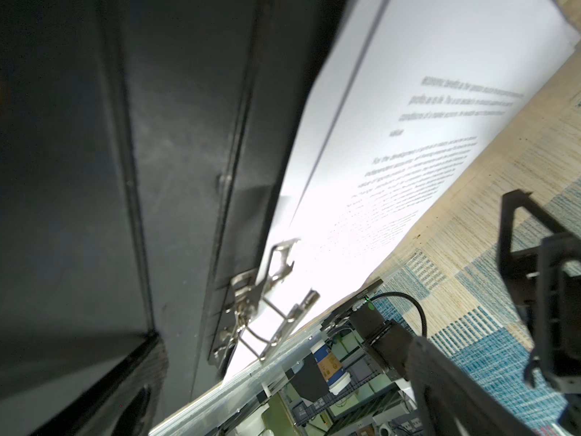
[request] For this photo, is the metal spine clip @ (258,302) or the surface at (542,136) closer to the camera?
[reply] The metal spine clip @ (258,302)
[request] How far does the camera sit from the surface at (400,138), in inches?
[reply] About 3.7 in
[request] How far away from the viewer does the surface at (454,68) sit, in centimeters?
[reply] About 8.1 cm
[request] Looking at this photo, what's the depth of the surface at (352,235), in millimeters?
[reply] About 154 mm
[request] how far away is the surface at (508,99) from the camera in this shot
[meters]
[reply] About 0.150 m
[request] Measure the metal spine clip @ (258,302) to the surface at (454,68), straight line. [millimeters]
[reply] About 125 mm
